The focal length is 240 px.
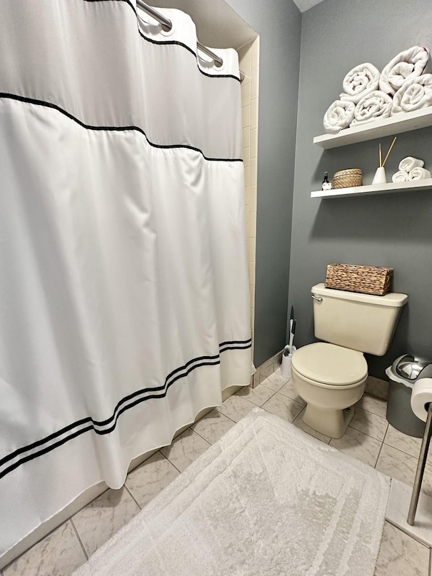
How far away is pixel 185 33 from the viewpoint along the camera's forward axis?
978 mm

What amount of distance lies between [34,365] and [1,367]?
8 cm

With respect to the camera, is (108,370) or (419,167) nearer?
(108,370)

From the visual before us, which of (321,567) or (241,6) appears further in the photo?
(241,6)

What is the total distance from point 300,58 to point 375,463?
234 cm

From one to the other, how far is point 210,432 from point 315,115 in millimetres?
2022

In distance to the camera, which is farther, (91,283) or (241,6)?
(241,6)

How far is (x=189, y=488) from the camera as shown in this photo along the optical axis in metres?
1.04

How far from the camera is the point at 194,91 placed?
1.04 meters

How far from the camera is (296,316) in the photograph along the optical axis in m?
1.89

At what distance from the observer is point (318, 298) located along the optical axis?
1524 mm

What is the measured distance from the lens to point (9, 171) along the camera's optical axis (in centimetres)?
65

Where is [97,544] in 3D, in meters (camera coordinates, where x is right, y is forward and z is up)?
(-0.42, 0.87, -0.91)

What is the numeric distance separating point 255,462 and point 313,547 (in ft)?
1.12

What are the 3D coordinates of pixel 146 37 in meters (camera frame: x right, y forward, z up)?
(-0.26, 0.91, 0.95)

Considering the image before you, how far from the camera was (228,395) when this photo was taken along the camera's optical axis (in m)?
1.60

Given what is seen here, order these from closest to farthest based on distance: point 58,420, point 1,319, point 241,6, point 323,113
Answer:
1. point 1,319
2. point 58,420
3. point 241,6
4. point 323,113

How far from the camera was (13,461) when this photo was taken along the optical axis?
75 cm

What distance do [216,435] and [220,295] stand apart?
0.75 meters

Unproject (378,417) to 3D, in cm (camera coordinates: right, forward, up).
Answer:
(94, 143, -75)

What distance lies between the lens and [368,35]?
4.36 ft

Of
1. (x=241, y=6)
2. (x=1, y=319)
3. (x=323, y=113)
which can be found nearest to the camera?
(x=1, y=319)

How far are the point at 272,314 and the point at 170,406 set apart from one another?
94 cm
